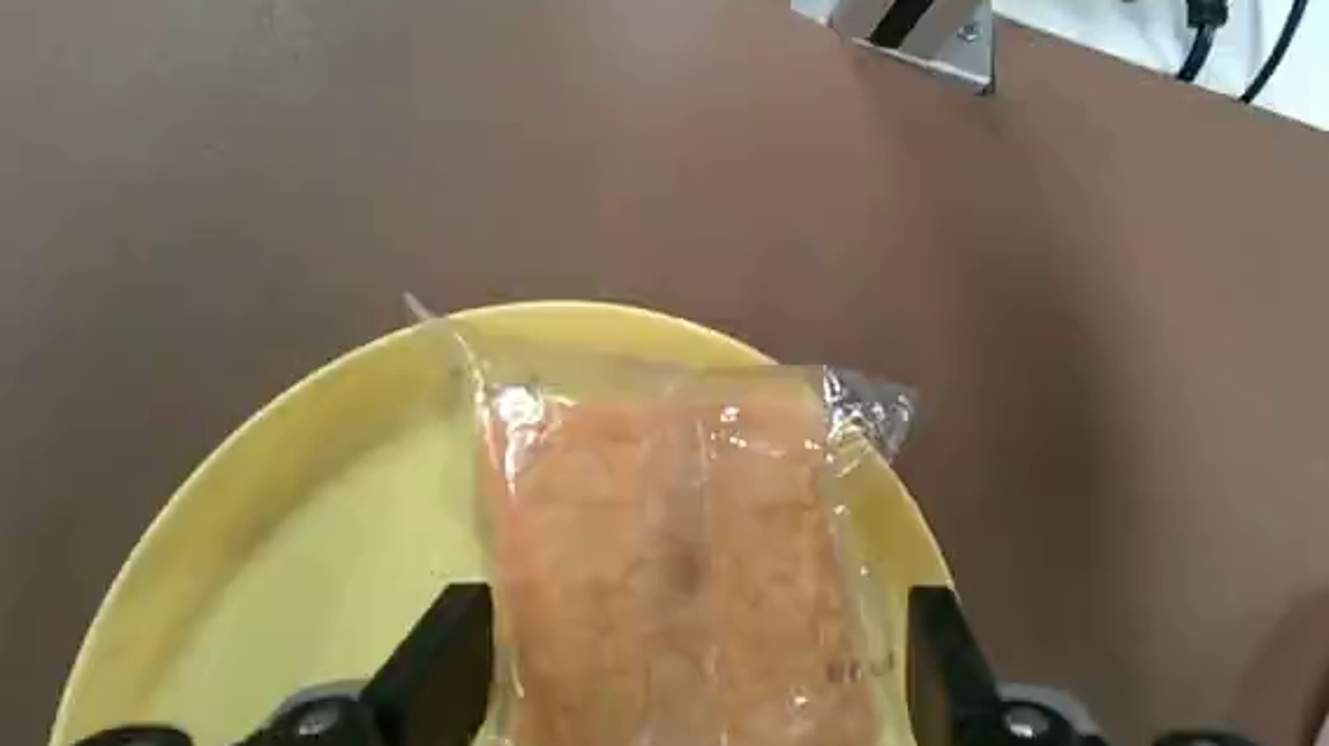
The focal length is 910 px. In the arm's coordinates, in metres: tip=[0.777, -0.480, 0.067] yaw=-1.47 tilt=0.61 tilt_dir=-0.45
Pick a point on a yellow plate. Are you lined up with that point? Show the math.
Yellow plate: at (258, 546)
Spot straight below the gripper: (683, 620)
Gap right in the image ≈ -0.080 m
Gap up in the image ≈ 0.015 m
Image right, in the arm's axes = (cos(yaw), sin(yaw)) = (cos(-1.47), sin(-1.47)) = (0.101, -0.995)
Image up, in the arm's axes = (-sin(yaw), cos(yaw)) = (0.995, 0.101)
Move = gap right × image right + gap up × image up = -0.080 × (0.101, -0.995) + 0.015 × (0.995, 0.101) = (0.007, 0.081) m
New position = tip + move = (0.777, -0.480) + (0.007, 0.081) = (0.784, -0.399) m
Length of the move = √(0.007² + 0.081²) = 0.081 m
Lined up (within 0.02 m)? 0.081 ≥ 0.02, so no
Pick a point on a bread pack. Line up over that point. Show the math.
Bread pack: at (679, 546)
Spot straight below the gripper: (683, 620)
Gap right in the image ≈ -0.002 m
Gap up in the image ≈ 0.013 m
Image right, in the arm's axes = (cos(yaw), sin(yaw)) = (cos(-1.47), sin(-1.47)) = (0.101, -0.995)
Image up, in the arm's axes = (-sin(yaw), cos(yaw)) = (0.995, 0.101)
Move = gap right × image right + gap up × image up = -0.002 × (0.101, -0.995) + 0.013 × (0.995, 0.101) = (0.013, 0.003) m
New position = tip + move = (0.777, -0.480) + (0.013, 0.003) = (0.790, -0.477) m
Length of the move = √(0.013² + 0.003²) = 0.013 m
Lined up before moving (within 0.02 m)? 0.013 < 0.02, so yes
